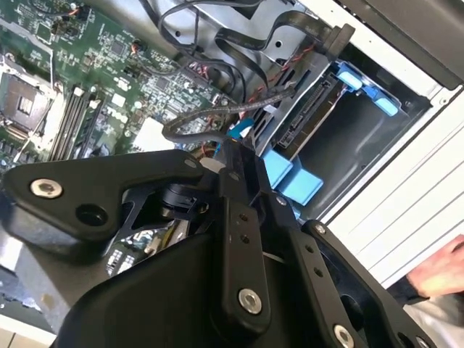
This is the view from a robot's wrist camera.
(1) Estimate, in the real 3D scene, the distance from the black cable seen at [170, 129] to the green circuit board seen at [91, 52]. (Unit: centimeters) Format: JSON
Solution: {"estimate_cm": 20.1}
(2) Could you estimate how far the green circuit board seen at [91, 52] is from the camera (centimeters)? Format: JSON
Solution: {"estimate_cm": 31.7}
